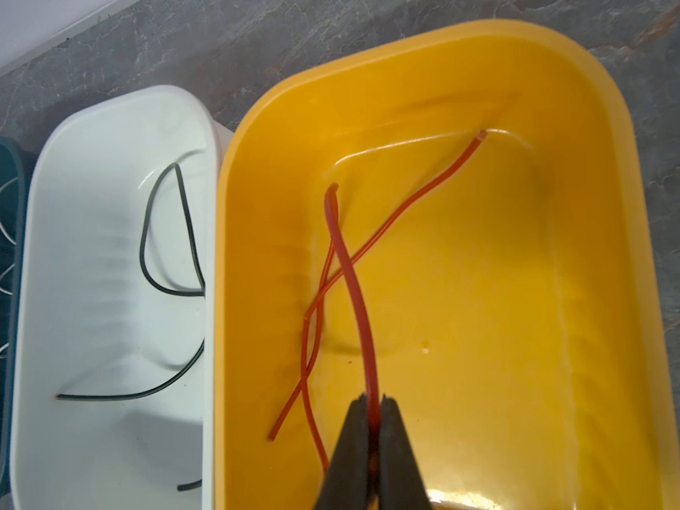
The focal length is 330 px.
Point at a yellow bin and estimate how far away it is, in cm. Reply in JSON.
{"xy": [508, 276], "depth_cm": 16.5}
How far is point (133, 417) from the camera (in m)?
0.248
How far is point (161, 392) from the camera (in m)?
0.244
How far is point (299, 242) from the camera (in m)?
0.197
